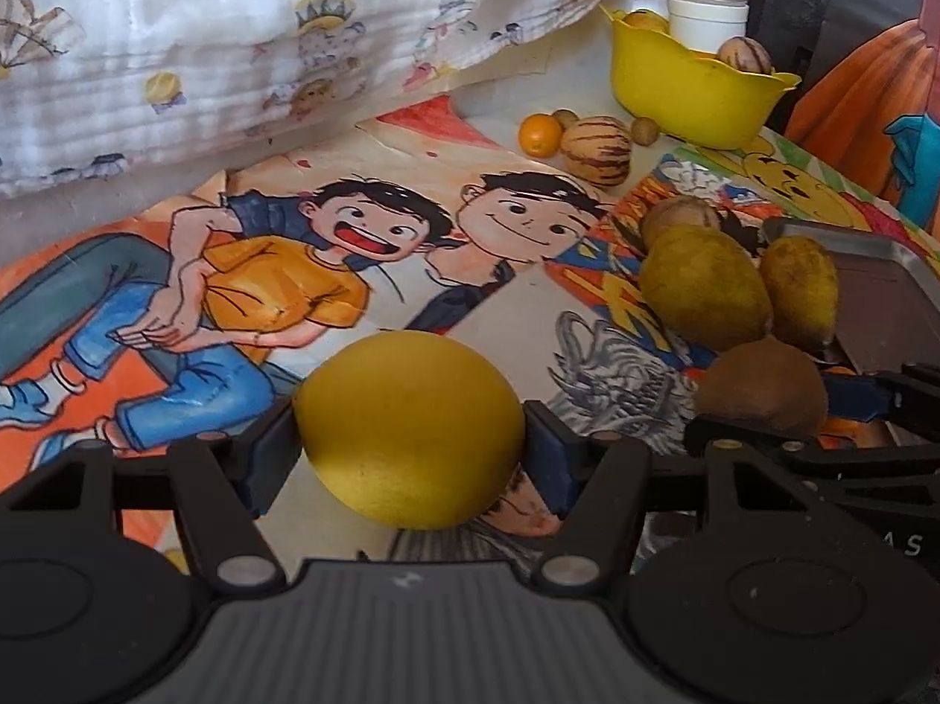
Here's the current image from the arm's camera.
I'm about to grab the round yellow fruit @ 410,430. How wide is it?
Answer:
~5.5 centimeters
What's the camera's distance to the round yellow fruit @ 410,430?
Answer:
~12.7 centimeters
